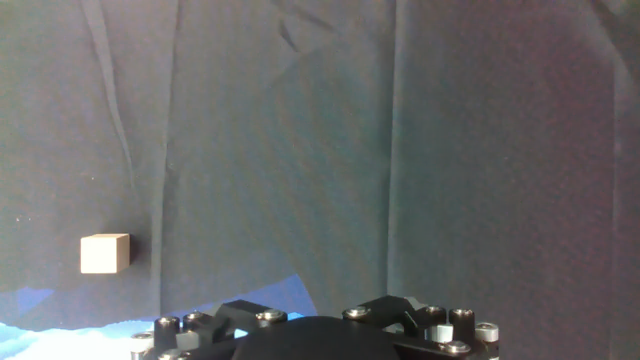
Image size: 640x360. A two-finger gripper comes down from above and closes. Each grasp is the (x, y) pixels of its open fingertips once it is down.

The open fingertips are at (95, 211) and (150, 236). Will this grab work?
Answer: No

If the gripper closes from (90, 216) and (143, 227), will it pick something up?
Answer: No

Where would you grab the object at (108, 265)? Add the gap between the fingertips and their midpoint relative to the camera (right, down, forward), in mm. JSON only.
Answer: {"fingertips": [[71, 248], [150, 252]], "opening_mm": 69, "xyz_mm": [-188, 66, 402]}

